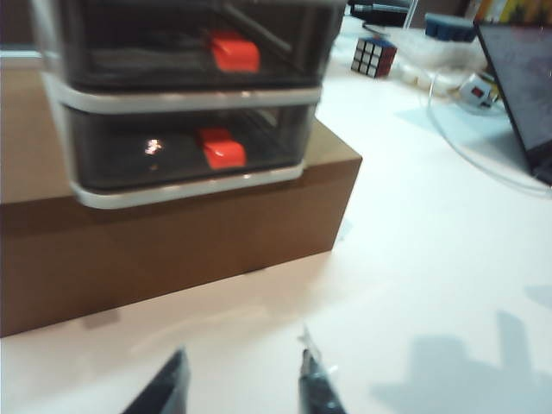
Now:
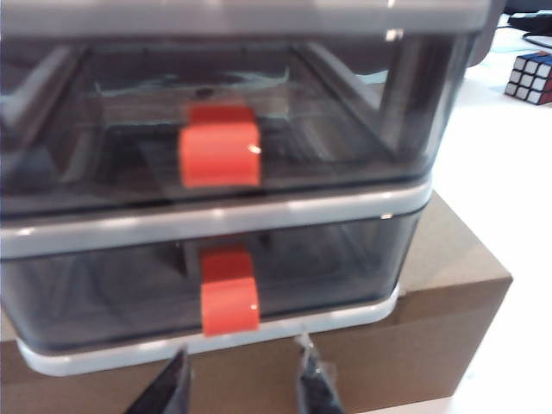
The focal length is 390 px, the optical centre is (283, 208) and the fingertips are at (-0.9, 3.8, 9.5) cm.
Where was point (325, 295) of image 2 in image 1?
[266, 159]
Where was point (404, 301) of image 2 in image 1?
[306, 172]
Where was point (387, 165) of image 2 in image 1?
[301, 76]
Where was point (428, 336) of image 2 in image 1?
[319, 198]
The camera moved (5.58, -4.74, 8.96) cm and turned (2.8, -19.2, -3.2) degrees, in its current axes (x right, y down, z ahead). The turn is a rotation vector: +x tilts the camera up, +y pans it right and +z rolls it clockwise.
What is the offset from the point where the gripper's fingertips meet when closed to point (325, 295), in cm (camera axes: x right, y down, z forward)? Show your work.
Same point in image 1: (266, 159)
Lens distortion: small
Corrected for the turn = (266, 159) rotated by (-2.8, 19.2, 3.2) degrees = (402, 180)
Parallax in y = 180 − 295 = -115 px
Pixels from centre = 180 − 208 = -28 px
Depth = (focal length × move down − pixels from centre × move ahead) / parallax = (390 × (-4.74) − (-28) × 8.96) / (-115) = (-1848.6 − (-250.88)) / (-115) = -1597.72 / (-115) = 13.9 cm
Right of the camera = (x − centre x) × depth / focal length = (325 − 283) × 13.9 / 390 = 1.5 cm
Down from the camera = (y − centre y) × depth / focal length = (295 − 208) × 13.9 / 390 = 3.1 cm
From the fingertips = (right, down, depth) − fingertips = (1.5, 3.1, 13.9) − (-0.9, 3.8, 9.5) = (2.4, -0.7, 4.4) cm
Would the fingertips close on that exact spot? no
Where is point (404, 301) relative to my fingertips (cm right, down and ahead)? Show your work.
Same point in image 1: (306, 172)
Lens distortion: small
Corrected for the turn = (306, 172) rotated by (-2.8, 19.2, 3.2) degrees = (446, 194)
Parallax in y = 194 − 301 = -107 px
Pixels from centre = 194 − 208 = -14 px
Depth = (focal length × move down − pixels from centre × move ahead) / parallax = (390 × (-4.74) − (-14) × 8.96) / (-107) = (-1848.6 − (-125.44)) / (-107) = -1723.16 / (-107) = 16.1 cm
Right of the camera = (x − centre x) × depth / focal length = (404 − 283) × 16.1 / 390 = 5.0 cm
Down from the camera = (y − centre y) × depth / focal length = (301 − 208) × 16.1 / 390 = 3.8 cm
From the fingertips = (right, down, depth) − fingertips = (5.0, 3.8, 16.1) − (-0.9, 3.8, 9.5) = (5.9, 0.0, 6.6) cm
Would the fingertips close on that exact spot? no
